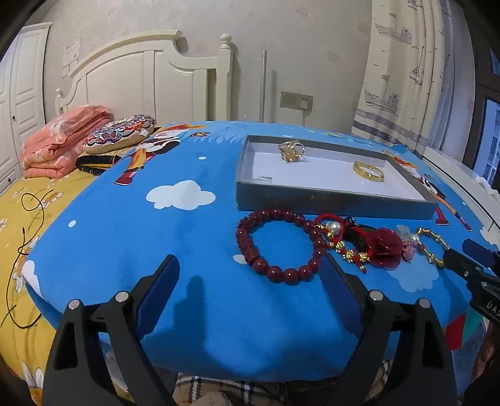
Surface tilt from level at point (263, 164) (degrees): 1
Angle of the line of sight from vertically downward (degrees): 54
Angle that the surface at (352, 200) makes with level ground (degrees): 89
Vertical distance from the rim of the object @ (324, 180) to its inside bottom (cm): 3.0
